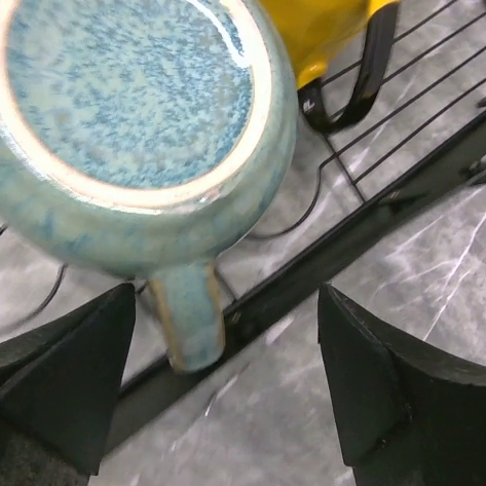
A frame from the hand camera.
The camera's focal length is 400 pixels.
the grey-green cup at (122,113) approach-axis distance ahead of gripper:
0.008m
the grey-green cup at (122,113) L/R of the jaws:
left
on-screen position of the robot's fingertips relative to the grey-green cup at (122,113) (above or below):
below
